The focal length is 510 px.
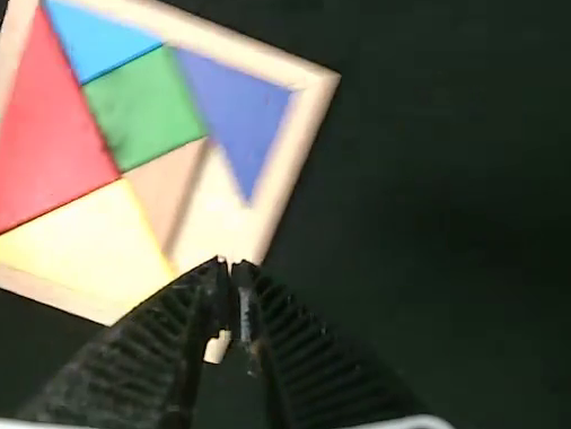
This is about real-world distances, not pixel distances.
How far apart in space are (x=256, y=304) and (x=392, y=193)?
10.7cm

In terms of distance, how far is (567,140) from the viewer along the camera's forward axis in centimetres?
20.1

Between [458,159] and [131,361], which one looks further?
[458,159]

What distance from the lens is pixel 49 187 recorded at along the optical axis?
0.198 m

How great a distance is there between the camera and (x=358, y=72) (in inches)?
7.69

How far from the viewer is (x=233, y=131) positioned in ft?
0.640

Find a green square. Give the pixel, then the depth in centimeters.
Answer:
(140, 106), 19.2 centimeters

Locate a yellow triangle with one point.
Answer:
[78, 242]

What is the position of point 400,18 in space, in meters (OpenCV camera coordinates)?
(0.042, -0.073, 0.192)

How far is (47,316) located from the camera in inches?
8.27

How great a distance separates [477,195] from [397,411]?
138mm

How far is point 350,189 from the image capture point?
203mm

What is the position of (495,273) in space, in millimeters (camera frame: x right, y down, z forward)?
(84, 24, 210)

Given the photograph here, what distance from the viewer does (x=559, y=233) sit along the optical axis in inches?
8.17

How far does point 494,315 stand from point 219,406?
0.120 m

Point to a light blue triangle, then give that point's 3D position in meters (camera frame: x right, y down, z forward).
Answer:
[100, 38], at (-0.069, -0.066, 0.188)

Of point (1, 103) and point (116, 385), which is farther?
point (1, 103)

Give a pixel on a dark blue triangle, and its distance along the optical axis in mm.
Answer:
(236,106), 194 mm

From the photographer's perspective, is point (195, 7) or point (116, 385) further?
point (195, 7)

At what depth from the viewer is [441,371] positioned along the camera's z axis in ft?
0.714

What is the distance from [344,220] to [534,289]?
81mm

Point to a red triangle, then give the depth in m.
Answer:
[38, 146], 0.195 m
